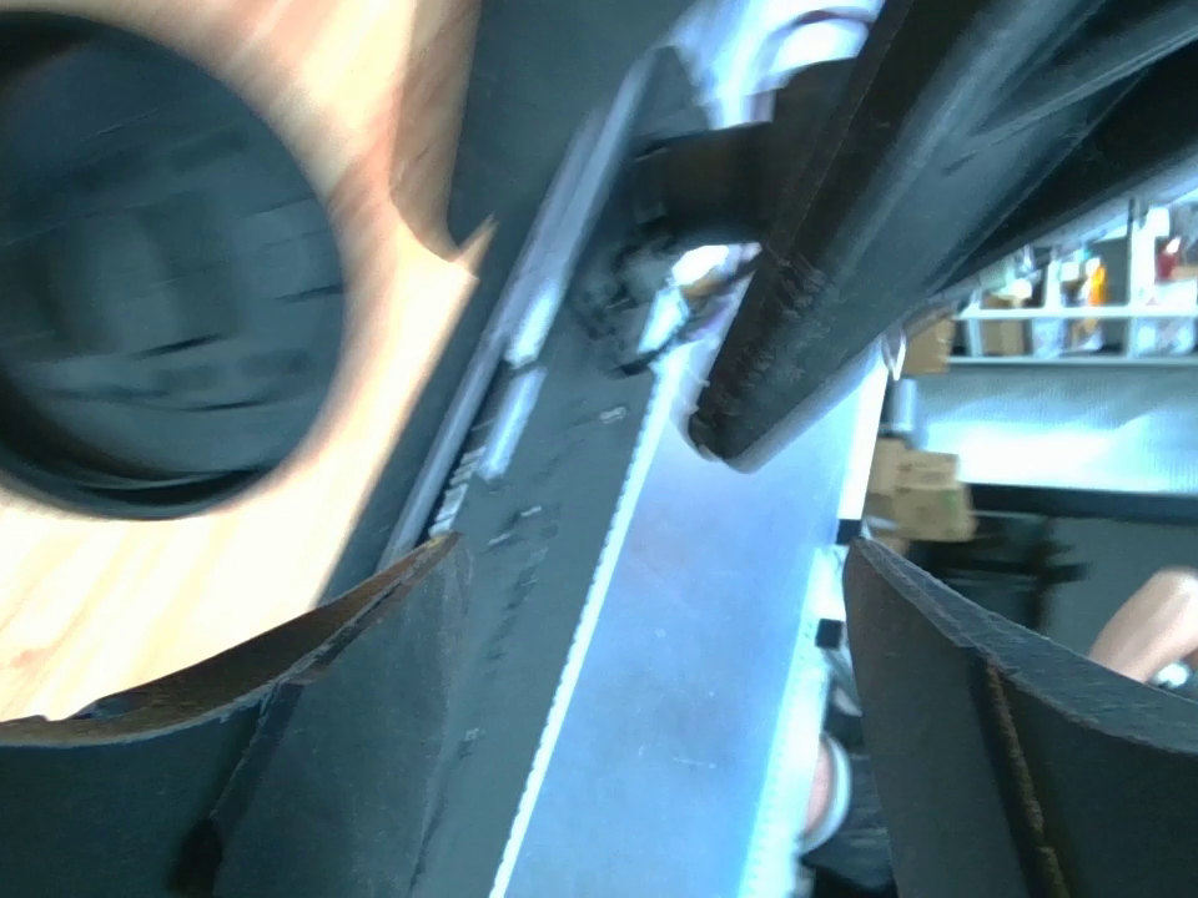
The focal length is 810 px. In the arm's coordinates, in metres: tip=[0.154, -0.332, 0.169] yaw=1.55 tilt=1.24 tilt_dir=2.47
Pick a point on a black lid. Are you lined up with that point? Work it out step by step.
Black lid: at (96, 322)
Spot straight below the gripper: (155, 512)
Offset right in the picture ~ -0.061 m
Offset up in the picture ~ 0.041 m
Picture right, in the arm's axes = (cos(yaw), sin(yaw)) = (cos(1.55), sin(1.55)) = (0.021, 1.000)
Picture up, in the arm's axes = (-sin(yaw), cos(yaw)) = (-1.000, 0.021)
Move = offset right * picture right + offset up * picture up = -0.061 * (0.021, 1.000) + 0.041 * (-1.000, 0.021) = (-0.042, -0.060) m
Goal = tip + move = (0.154, -0.332) + (-0.042, -0.060) = (0.112, -0.392) m
Length of the move = sqrt((-0.042)**2 + (-0.060)**2) = 0.073 m
Lined up (within 0.02 m)? 0.073 >= 0.02, so no
